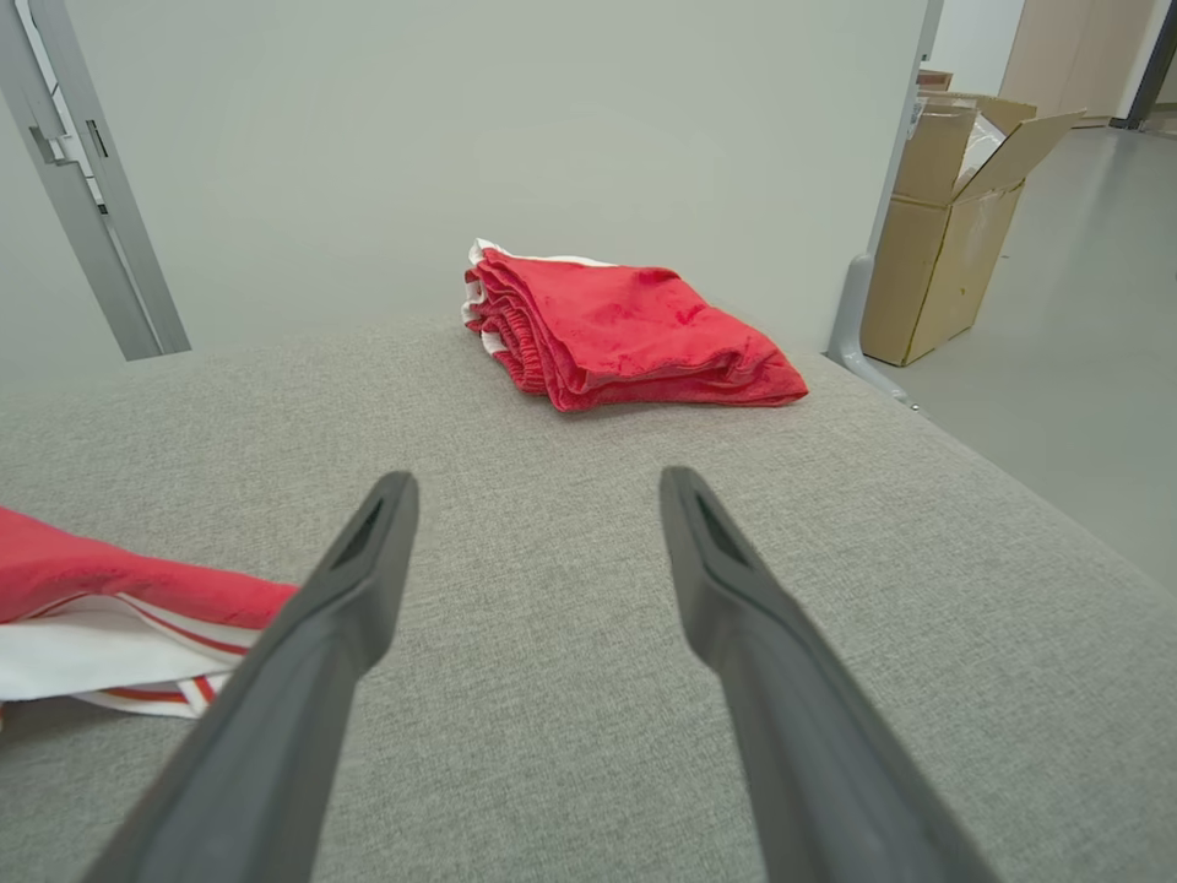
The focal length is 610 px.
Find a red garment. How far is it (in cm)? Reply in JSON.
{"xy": [606, 335], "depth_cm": 32.8}
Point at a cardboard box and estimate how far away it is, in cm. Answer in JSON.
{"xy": [954, 204], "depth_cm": 93.8}
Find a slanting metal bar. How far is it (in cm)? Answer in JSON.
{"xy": [164, 317], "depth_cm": 69.8}
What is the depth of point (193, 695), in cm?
19.8
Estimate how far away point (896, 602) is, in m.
0.227
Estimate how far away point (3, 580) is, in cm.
18.5
